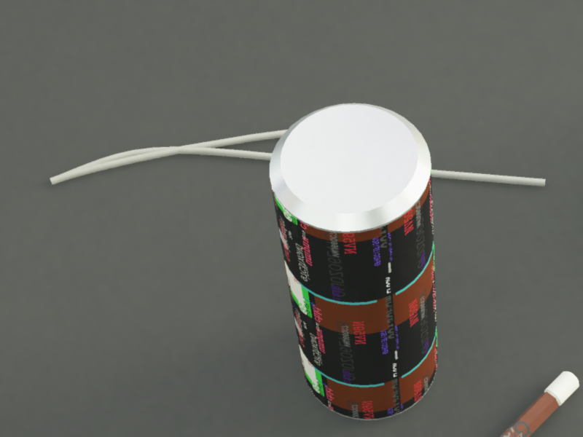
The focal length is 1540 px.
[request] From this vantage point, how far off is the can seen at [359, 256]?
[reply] 50.0 cm.
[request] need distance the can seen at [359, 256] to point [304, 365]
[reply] 10.2 cm.
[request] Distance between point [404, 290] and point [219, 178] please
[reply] 16.7 cm.
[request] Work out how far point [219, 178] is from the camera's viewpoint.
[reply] 67.1 cm.
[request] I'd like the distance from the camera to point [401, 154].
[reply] 49.9 cm.
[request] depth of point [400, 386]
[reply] 57.4 cm.
